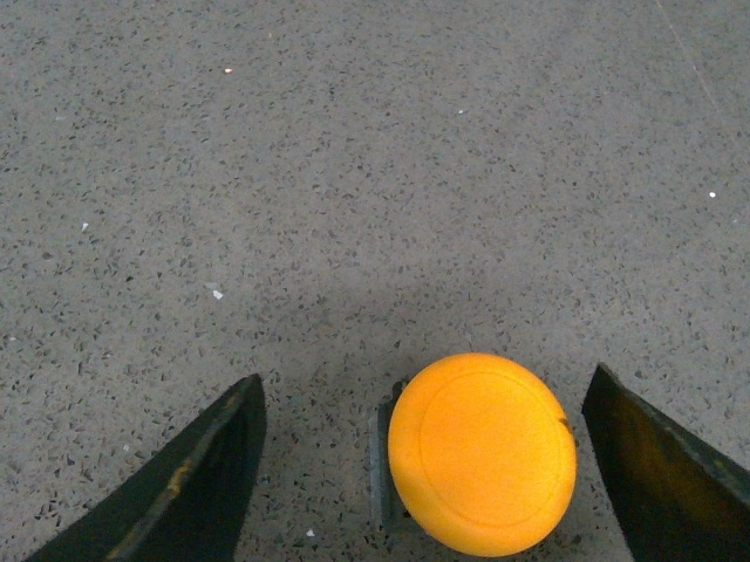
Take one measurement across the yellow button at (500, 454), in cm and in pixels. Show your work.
Real span ~ 3.7 cm
Edges: (389, 454), (574, 454)
Span in pixels = 574 - 389 = 185 px
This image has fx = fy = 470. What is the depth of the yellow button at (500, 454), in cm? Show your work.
Depth = focal length * real span / span in pixels = 470 * 3.7 / 185 = 9.4 cm
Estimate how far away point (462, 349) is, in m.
0.172
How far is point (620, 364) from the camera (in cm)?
17.8
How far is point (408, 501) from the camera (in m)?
0.087
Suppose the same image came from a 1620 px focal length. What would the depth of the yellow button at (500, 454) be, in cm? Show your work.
Depth = focal length * real span / span in pixels = 1620 * 3.7 / 185 = 32.4 cm
